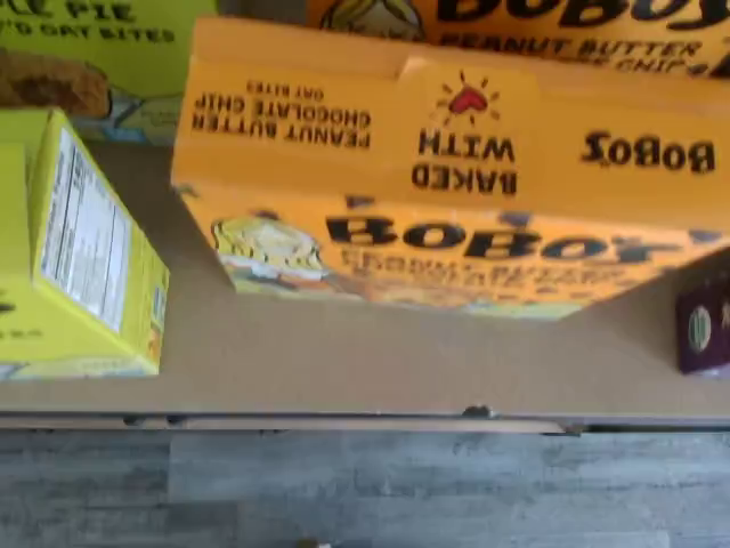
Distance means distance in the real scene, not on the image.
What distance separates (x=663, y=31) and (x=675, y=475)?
0.961 m

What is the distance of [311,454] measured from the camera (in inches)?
39.75

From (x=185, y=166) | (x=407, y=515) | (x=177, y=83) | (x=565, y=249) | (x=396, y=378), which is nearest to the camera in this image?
(x=185, y=166)

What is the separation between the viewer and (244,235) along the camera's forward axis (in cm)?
22.1

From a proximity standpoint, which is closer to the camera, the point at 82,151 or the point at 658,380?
the point at 82,151

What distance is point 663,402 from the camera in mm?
329

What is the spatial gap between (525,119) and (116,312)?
0.495 ft

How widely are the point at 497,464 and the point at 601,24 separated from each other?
0.877 m

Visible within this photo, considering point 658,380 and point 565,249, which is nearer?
point 565,249

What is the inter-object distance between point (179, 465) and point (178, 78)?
821mm

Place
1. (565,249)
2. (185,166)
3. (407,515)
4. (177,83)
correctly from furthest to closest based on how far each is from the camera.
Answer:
(407,515), (177,83), (565,249), (185,166)

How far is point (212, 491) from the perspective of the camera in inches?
38.94

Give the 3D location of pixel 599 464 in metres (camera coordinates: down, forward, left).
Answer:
(0.266, 1.039, -0.337)

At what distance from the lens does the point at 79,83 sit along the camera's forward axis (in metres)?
0.278

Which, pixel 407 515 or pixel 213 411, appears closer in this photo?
pixel 213 411

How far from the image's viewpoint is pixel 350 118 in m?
0.184

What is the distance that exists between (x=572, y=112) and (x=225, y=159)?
95 mm

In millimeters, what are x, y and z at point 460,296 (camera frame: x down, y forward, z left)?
(4, 280, -35)

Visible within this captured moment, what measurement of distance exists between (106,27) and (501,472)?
0.908 metres

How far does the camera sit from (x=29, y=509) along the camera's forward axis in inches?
38.03

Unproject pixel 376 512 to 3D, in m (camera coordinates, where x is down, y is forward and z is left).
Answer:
(0.326, 0.999, -0.003)

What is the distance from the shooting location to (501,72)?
19.0 cm

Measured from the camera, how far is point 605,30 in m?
0.232
